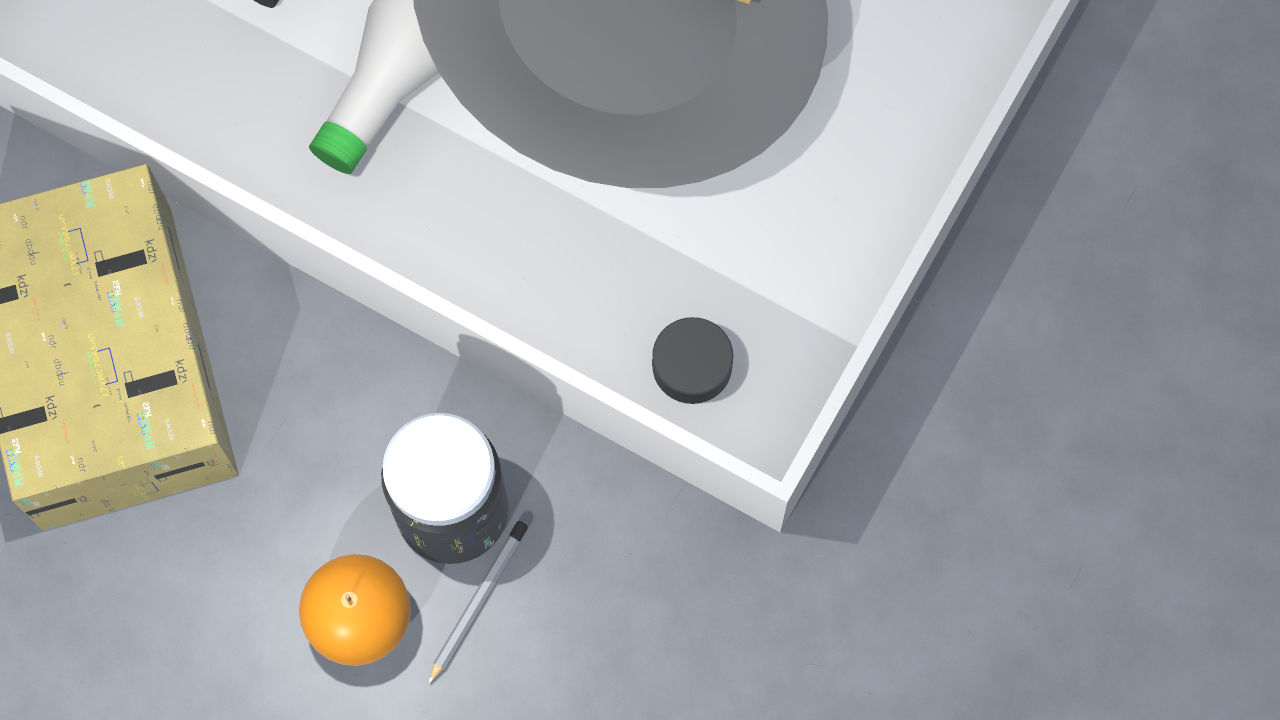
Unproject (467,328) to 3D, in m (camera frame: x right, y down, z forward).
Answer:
(-0.098, -0.018, 1.405)

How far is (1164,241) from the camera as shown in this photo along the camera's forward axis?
58.99 inches

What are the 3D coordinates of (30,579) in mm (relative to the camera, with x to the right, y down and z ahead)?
(-354, 128, 1440)

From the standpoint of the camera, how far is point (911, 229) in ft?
4.914

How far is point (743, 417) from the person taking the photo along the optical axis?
1.464 metres

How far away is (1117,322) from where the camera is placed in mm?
1483

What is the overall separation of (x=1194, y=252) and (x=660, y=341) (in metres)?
0.330

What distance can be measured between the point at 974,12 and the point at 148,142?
51.2 cm

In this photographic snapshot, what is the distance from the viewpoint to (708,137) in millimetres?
1464

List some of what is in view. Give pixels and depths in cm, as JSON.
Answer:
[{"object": "cylinder", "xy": [692, 360], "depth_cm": 145.2}, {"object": "jar", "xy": [445, 488], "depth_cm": 134.6}]

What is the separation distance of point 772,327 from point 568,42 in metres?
0.209

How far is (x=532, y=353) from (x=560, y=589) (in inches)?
5.61

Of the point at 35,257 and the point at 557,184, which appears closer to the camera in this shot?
the point at 35,257

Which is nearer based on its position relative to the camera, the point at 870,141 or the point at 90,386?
the point at 90,386

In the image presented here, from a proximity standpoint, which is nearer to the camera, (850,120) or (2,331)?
(2,331)

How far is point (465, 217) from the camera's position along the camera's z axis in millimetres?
1501

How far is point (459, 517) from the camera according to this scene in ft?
4.414

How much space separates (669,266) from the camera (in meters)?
1.491
